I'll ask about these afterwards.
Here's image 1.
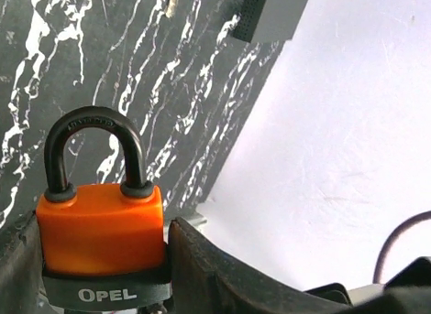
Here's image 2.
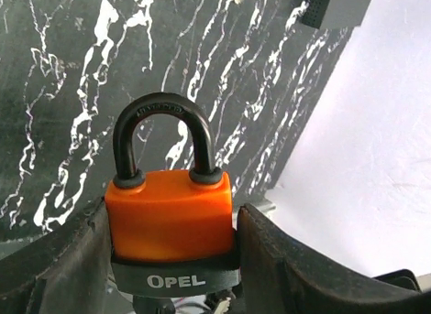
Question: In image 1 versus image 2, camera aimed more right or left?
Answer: right

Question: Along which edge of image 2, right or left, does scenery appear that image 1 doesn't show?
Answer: left

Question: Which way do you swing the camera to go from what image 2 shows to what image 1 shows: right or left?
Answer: right

